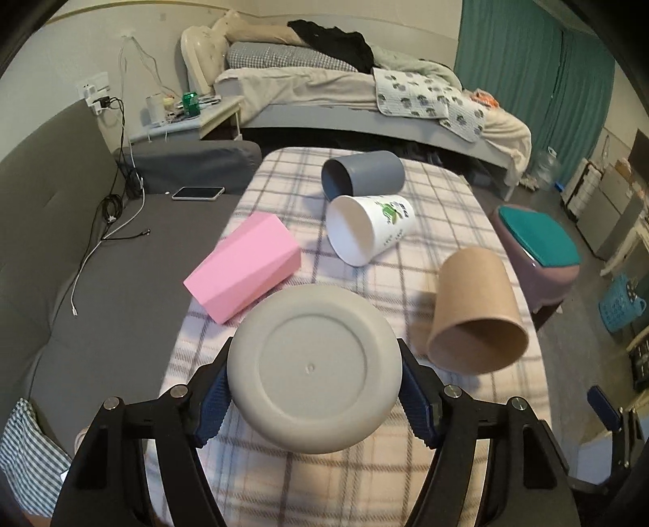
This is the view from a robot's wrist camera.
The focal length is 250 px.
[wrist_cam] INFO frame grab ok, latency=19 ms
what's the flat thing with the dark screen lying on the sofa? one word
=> phone
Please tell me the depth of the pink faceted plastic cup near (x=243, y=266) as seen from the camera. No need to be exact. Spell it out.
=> Nineteen centimetres.
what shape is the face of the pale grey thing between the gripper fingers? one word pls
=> round
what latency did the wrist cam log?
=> The wrist cam logged a latency of 19 ms.
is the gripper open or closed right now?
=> closed around an object
